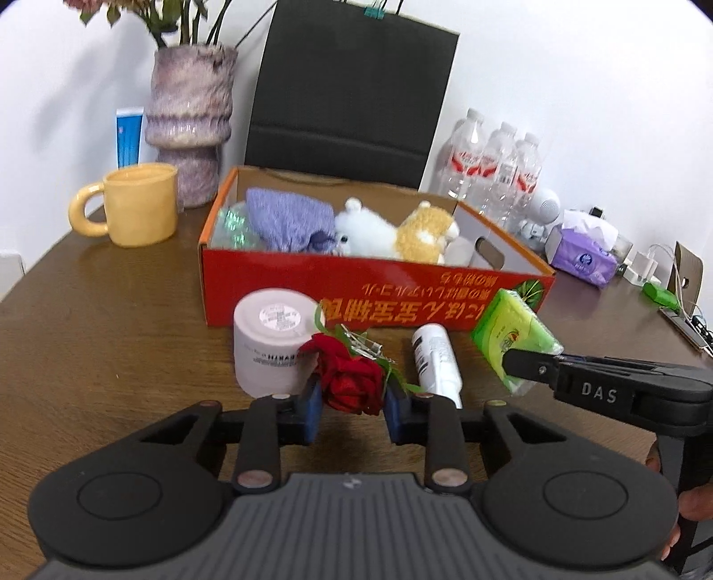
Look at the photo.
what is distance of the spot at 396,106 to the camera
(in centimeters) 39.9 cm.
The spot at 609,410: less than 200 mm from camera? Yes.
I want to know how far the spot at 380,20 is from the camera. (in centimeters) 32.5 cm.
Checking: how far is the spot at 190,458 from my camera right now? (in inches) 2.5 in.
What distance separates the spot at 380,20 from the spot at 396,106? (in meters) 0.132 m.
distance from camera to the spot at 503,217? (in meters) 0.617 m.
